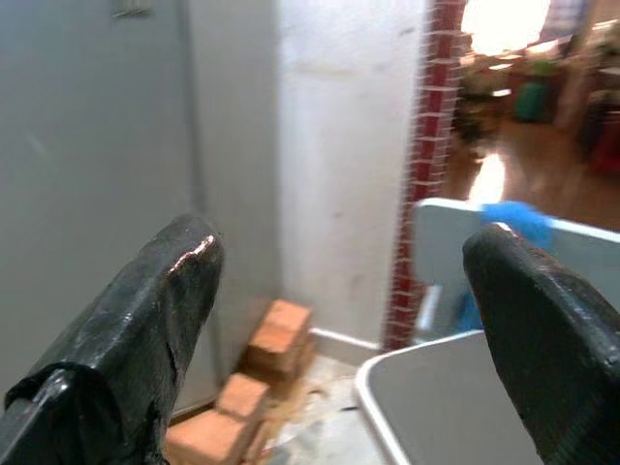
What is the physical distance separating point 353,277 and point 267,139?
0.43 meters

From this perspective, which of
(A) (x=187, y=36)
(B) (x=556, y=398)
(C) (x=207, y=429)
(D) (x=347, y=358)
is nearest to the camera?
(B) (x=556, y=398)

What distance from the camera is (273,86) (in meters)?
0.84

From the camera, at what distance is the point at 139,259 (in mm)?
73

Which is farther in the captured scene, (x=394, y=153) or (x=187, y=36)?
(x=394, y=153)

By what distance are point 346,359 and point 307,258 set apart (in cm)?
33.1

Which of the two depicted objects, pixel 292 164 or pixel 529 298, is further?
pixel 292 164

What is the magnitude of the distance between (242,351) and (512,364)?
0.88 m

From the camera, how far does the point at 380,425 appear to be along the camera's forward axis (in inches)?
19.06

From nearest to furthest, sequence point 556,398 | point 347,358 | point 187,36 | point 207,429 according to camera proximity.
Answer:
point 556,398, point 187,36, point 207,429, point 347,358

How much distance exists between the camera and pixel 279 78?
861 mm

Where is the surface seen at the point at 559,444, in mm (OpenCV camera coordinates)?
(43, 37, 68)

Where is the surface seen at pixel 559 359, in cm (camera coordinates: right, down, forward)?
(4.2, 2.2, 6.6)

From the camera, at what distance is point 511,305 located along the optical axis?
79 mm

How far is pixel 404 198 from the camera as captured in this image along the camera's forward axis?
91.1cm

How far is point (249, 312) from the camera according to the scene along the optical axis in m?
0.89

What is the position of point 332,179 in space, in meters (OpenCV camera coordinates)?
(0.056, -0.119, 0.950)

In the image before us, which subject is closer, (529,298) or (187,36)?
(529,298)

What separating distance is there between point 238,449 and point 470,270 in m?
0.84

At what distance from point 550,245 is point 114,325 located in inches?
25.14

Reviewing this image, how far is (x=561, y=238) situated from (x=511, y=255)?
58.6 centimetres

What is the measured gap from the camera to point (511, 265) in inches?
3.17

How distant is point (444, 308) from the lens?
0.76m
